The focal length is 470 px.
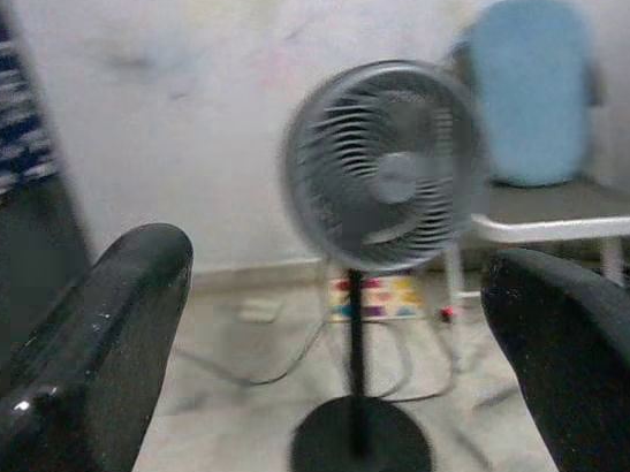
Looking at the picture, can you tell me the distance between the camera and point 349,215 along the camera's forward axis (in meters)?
0.584

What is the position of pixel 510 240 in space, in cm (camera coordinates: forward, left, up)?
(98.0, -40.7, -0.9)

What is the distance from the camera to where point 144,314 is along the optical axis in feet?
0.235

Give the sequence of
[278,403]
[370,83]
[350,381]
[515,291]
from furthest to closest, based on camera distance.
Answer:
[278,403] → [350,381] → [370,83] → [515,291]

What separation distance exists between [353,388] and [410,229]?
15.02 inches

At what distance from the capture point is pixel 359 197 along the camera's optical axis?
22.64 inches

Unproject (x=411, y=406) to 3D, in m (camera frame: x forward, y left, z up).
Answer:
(1.058, -0.217, -0.385)

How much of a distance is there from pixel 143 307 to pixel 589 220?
1.086 meters

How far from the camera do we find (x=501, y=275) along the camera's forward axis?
9.5cm

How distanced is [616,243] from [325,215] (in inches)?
35.49

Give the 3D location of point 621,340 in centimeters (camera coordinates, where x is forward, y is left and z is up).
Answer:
(6.3, -4.1, -1.4)

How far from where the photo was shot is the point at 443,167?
589 millimetres

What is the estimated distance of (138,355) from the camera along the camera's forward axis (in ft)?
0.235

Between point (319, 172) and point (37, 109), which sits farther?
point (37, 109)

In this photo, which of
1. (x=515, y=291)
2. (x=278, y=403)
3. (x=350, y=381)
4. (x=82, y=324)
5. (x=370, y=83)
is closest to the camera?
(x=82, y=324)

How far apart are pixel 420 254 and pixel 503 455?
59.3cm

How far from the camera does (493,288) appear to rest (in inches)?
3.88

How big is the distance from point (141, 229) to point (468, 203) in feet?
1.862

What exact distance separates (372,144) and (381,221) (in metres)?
0.100

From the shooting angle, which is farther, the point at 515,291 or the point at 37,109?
the point at 37,109

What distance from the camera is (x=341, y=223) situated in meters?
0.584

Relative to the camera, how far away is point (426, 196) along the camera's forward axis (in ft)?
1.949

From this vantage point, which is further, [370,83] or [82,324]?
[370,83]
